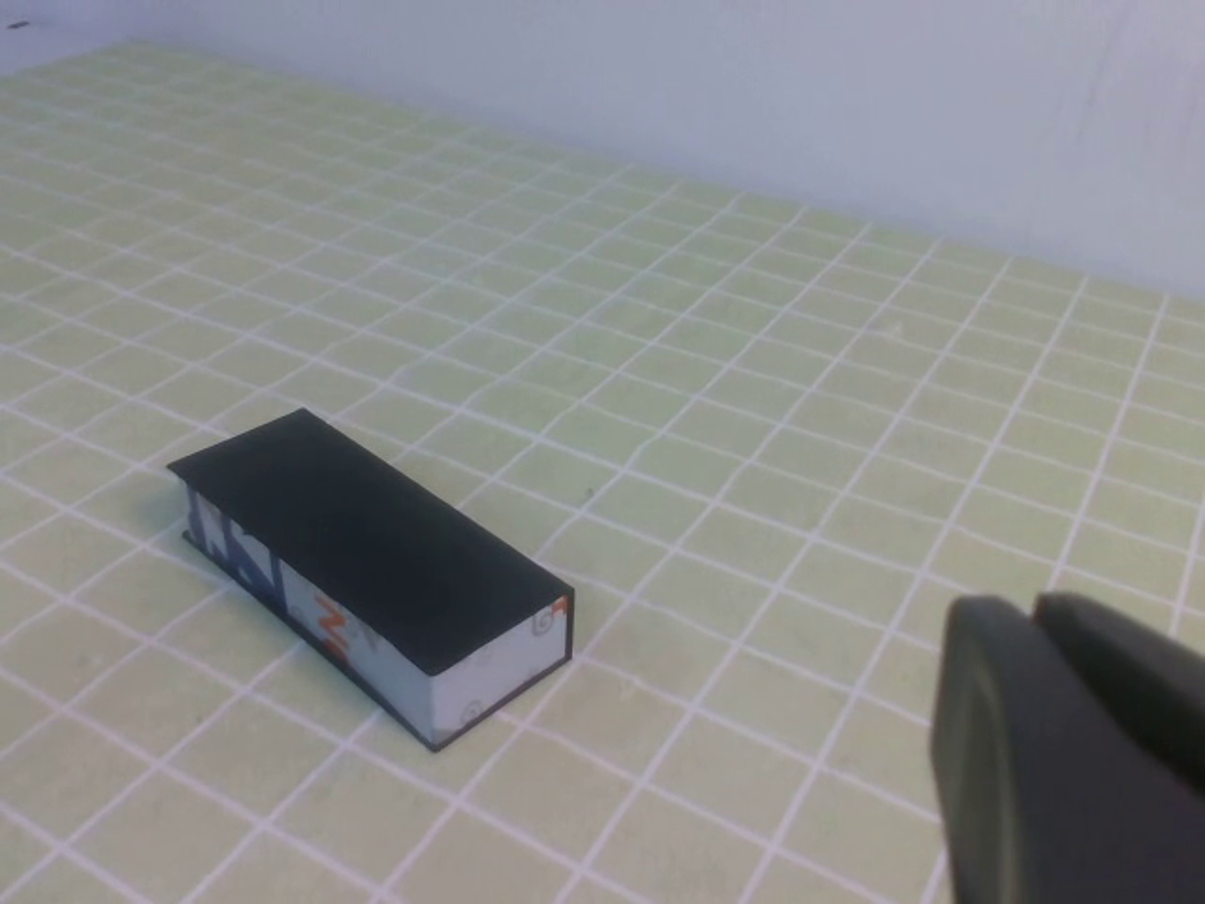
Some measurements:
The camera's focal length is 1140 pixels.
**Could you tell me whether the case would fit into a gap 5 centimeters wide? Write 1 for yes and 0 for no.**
0

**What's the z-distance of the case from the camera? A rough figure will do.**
The camera is 45 centimeters from the case.

